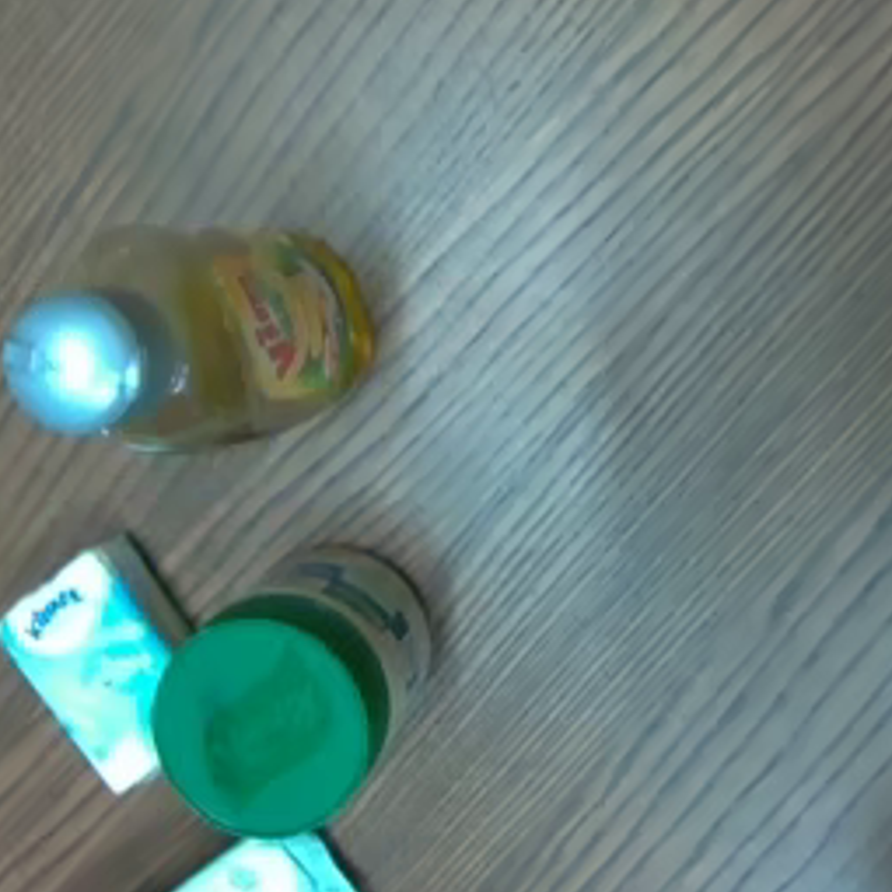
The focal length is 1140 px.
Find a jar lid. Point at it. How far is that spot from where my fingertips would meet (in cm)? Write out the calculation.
Where the fingertips would meet: at (480, 758), depth ≈ 9.5 cm
Jar lid: at (257, 708), depth ≈ 32.4 cm
Forward = object depth − fingertip depth = 32.4 − 9.5 = 22.9 cm
Right of the fingertips ≈ -6.4 cm
Down from the fingertips ≈ 7.0 cm
Total distance = √(forward² + right² + down²) = √(22.9² + (-6.4)² + 7.0²) = 24.8 cm
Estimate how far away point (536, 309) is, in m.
0.39
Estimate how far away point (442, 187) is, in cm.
38.9
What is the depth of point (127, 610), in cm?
39.0
